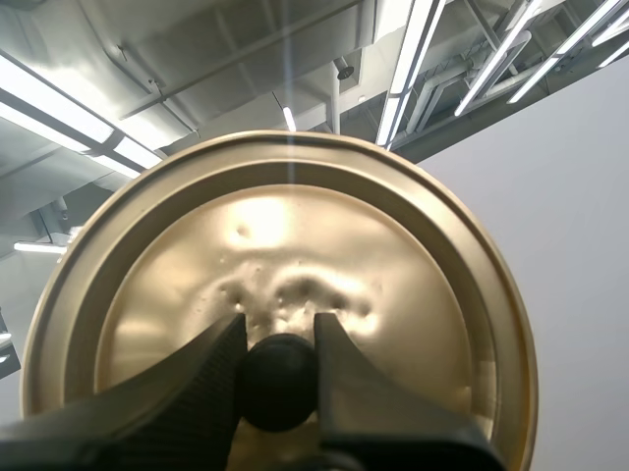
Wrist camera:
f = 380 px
<question>The point at (251, 110) or the point at (155, 66): which one is nearer the camera?</question>
<answer>the point at (155, 66)</answer>
<question>Can you tell how far the point at (25, 242) is from the camera, in feet?</question>
<answer>10.5 ft</answer>
<question>What's the z-distance of the point at (198, 41) from the camera, in feet?</question>
<answer>6.6 ft</answer>
<question>Checking: how far is the point at (289, 27) from my camera right now, in feet?</question>
<answer>6.9 ft</answer>
<question>Where along the depth axis is the point at (51, 214), counting from the camera, in feet?</question>
<answer>10.8 ft</answer>
<question>From this vantage point, how far off is the point at (28, 268), in feet?</question>
<answer>10.7 ft</answer>
